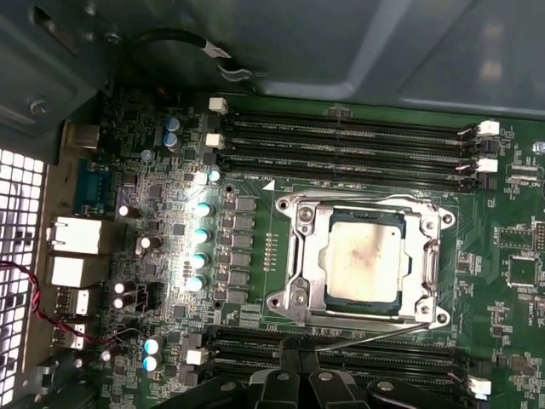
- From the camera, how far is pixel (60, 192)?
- 171 mm.
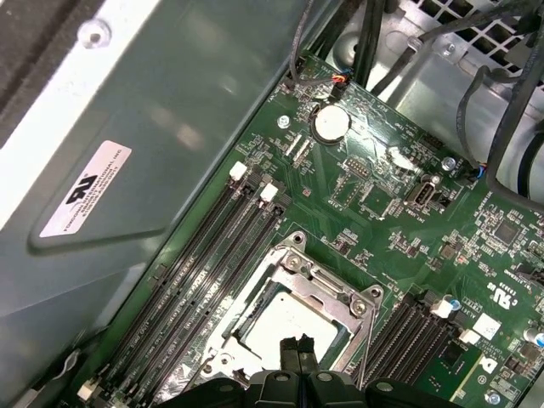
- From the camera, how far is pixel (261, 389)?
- 101 mm.
